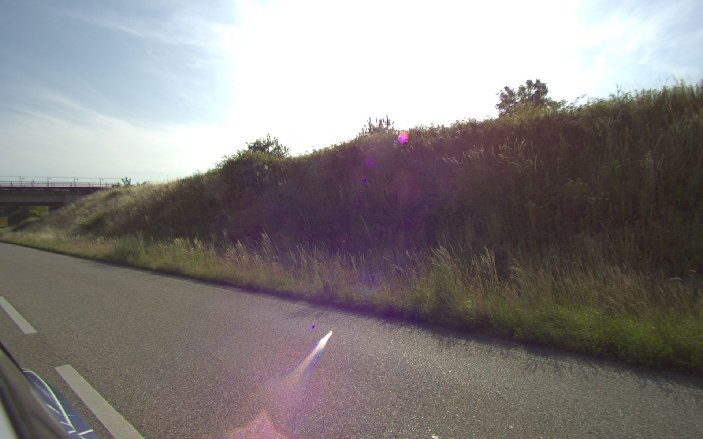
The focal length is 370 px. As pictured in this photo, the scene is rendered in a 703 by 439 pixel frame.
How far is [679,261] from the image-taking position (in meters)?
6.69

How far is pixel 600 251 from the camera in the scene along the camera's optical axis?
716 cm

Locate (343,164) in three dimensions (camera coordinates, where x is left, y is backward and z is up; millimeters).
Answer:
(137, -17170, 2459)

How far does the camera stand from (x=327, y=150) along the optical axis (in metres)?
20.9

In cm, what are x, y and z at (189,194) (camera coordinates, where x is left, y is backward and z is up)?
(1237, -2880, 183)

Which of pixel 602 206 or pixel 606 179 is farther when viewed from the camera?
pixel 606 179

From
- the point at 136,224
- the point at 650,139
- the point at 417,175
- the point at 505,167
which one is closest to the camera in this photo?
the point at 650,139

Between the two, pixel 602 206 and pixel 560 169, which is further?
pixel 560 169

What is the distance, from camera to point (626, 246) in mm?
7073

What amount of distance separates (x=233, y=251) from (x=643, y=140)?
44.5 feet

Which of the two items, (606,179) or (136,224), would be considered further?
(136,224)

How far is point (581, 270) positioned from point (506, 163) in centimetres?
575

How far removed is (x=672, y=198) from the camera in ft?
25.5

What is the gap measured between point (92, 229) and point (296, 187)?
73.3 ft

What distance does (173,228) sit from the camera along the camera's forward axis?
22297mm

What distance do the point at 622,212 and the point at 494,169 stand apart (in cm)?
394

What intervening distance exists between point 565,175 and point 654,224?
270 centimetres

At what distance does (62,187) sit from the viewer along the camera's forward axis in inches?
2194

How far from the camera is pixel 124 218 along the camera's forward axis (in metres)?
29.5

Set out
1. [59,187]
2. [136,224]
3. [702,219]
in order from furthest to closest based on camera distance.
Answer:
[59,187], [136,224], [702,219]

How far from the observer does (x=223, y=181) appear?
75.2 feet

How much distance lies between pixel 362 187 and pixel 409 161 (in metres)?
2.08

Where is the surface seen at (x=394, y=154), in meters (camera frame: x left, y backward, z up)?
(-2.00, -15.09, 2.54)
